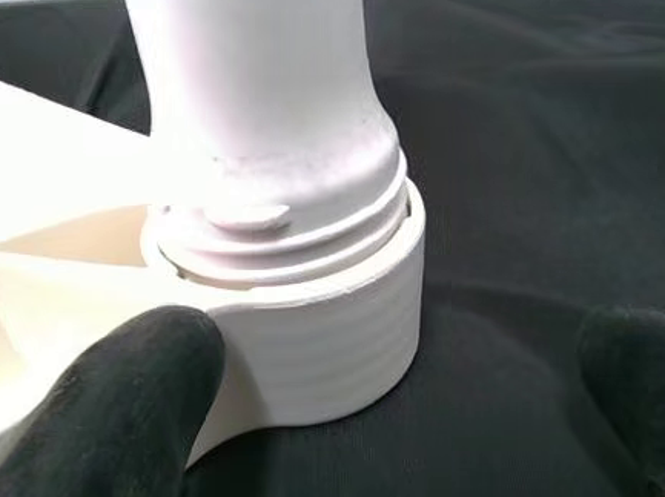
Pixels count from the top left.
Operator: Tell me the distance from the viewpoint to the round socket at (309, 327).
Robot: 4.1 inches
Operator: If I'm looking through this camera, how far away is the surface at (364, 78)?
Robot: 4.0 inches
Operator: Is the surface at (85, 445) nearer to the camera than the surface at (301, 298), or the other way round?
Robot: The surface at (85, 445)
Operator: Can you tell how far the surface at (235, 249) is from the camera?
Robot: 3.9 inches
